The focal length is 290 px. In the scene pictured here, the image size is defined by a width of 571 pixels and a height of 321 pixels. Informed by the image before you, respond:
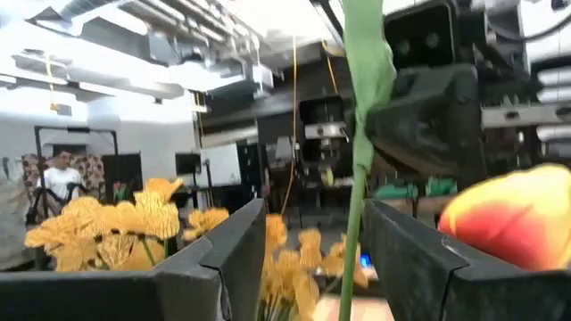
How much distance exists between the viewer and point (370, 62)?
0.427 feet

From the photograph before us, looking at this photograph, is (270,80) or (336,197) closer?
(336,197)

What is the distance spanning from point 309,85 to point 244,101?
1238 millimetres

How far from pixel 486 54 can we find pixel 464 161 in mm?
85

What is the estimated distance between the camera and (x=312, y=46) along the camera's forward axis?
176.48 inches

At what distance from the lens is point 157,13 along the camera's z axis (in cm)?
304.2

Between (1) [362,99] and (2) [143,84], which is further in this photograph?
(2) [143,84]

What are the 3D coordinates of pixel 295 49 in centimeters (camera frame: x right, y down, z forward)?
(11.1, -175.9, 444.9)

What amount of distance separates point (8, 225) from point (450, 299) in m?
4.875

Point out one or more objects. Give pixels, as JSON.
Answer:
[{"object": "green stem", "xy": [356, 224]}]

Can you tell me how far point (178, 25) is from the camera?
10.704 ft

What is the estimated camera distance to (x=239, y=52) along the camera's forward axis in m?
4.100

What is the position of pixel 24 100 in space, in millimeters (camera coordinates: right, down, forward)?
(-3073, -734, 3326)

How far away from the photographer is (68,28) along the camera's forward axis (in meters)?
2.627

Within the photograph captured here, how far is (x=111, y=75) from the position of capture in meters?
3.834

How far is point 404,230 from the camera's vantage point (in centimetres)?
7.7

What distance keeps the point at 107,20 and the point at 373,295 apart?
3767mm

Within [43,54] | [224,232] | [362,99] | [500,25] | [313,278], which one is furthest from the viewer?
[500,25]
